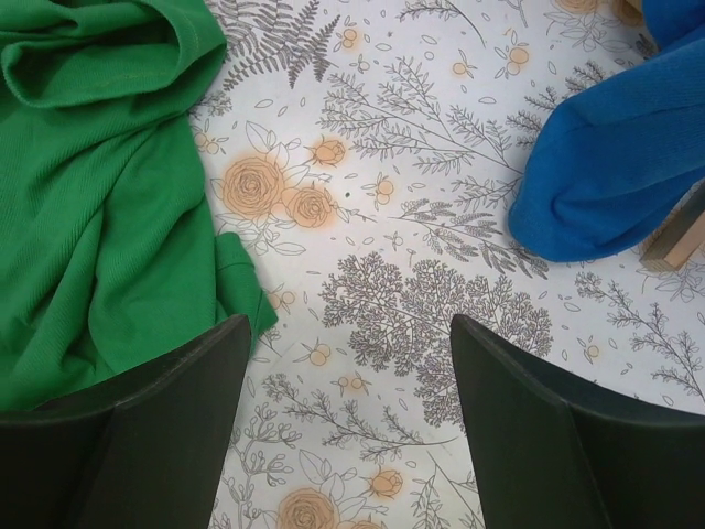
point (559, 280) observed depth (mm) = 286
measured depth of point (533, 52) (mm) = 295
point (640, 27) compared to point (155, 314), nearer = point (155, 314)
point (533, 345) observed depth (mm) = 284
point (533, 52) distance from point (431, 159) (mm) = 104
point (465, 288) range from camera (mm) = 286
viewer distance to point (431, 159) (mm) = 290
